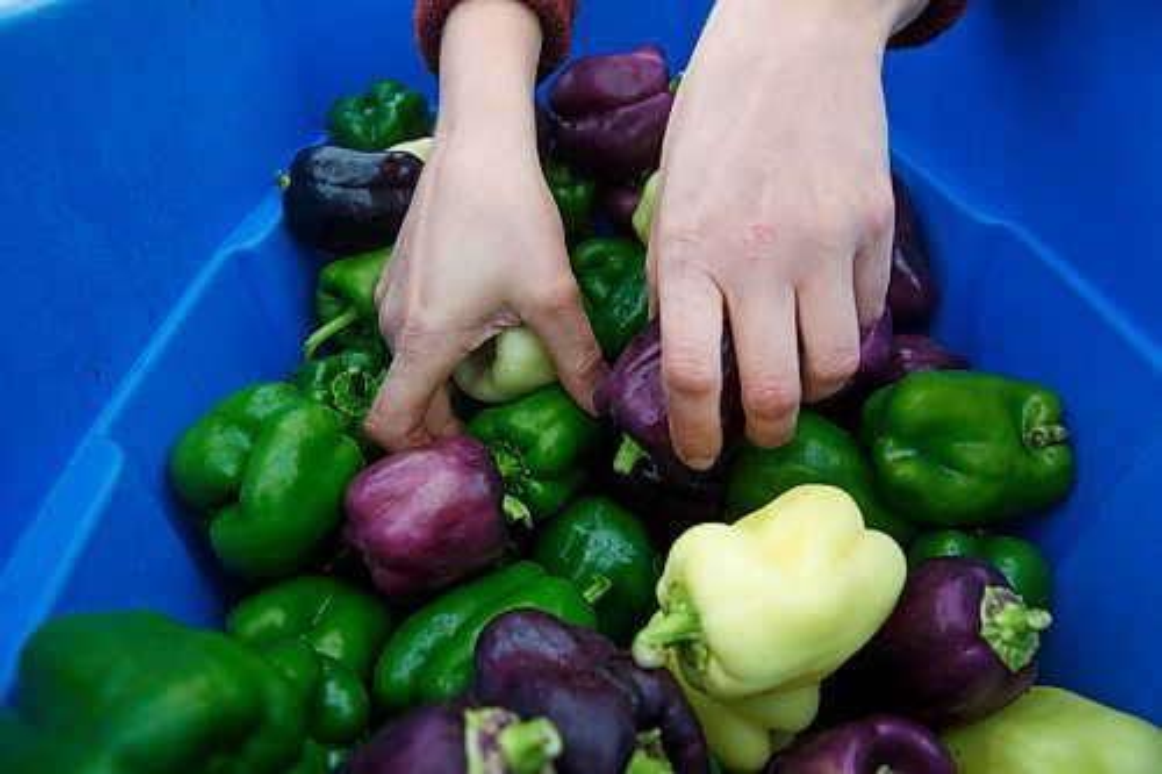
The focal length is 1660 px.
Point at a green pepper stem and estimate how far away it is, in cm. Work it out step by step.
Position in the image: (1012, 626)
Opposite edges: (991, 586), (1028, 663)
Apparent span = √((1028 − 991)² + (663 − 586)²) = 85 px
True span ≈ 2.9 cm
Distance from the camera = focal length × true span / apparent span = 1660 × 2.9 / 85 = 56.6 cm
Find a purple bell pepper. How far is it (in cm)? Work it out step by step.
Position in the image: (947, 647)
Opposite edges: (837, 705), (1042, 610)
Apparent span = √((1042 − 837)² + (705 − 610)²) = 226 px
True span ≈ 7.8 cm
Distance from the camera = focal length × true span / apparent span = 1660 × 7.8 / 226 = 57.3 cm
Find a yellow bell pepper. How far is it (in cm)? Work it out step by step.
Position in the image: (772, 596)
Opposite edges: (635, 658), (893, 540)
Apparent span = √((893 − 635)² + (658 − 540)²) = 284 px
True span ≈ 9.3 cm
Distance from the camera = focal length × true span / apparent span = 1660 × 9.3 / 284 = 54.4 cm
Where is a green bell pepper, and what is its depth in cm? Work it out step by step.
Position in the image: (458, 628)
Opposite edges: (373, 684), (607, 584)
Apparent span = √((607 − 373)² + (684 − 584)²) = 254 px
True span ≈ 9.4 cm
Distance from the camera = focal length × true span / apparent span = 1660 × 9.4 / 254 = 61.4 cm
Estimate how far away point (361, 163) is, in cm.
77.1
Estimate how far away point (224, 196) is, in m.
0.760
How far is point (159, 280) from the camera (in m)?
0.688
